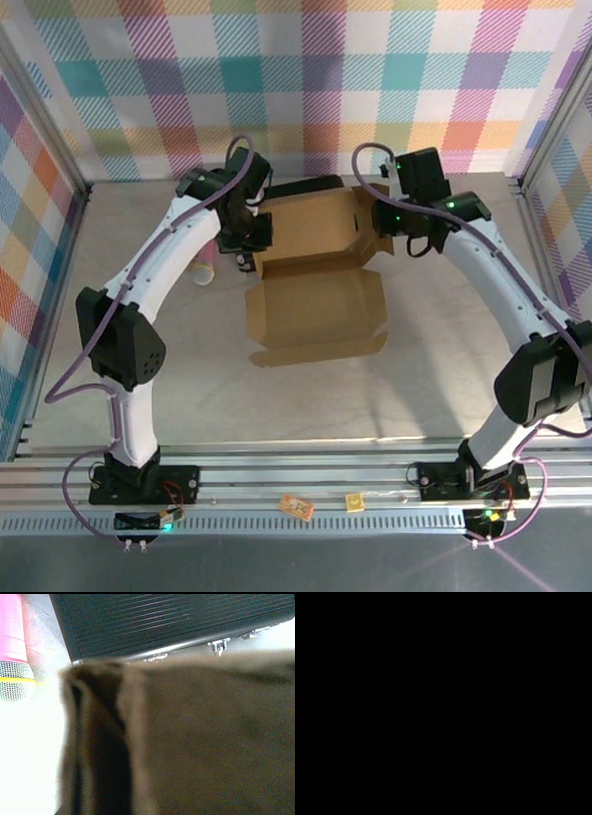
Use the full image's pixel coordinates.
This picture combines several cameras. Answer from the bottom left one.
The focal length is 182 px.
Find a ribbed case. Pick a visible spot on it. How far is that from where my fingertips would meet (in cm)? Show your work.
Where the fingertips would meet: at (146, 773), depth ~ 9.3 cm
Ribbed case: at (170, 621), depth ~ 20.6 cm
Ahead = object depth - fingertip depth = 20.6 - 9.3 = 11.3 cm
Right of the fingertips ~ 2.9 cm
Down from the fingertips ~ -13.0 cm
Straight-line distance = sqrt(ahead**2 + right**2 + down**2) = sqrt(11.3**2 + 2.9**2 + (-13.0)**2) = 17.5 cm
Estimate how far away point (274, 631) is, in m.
0.296
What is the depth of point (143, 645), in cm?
20.5
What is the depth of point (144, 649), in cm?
20.7
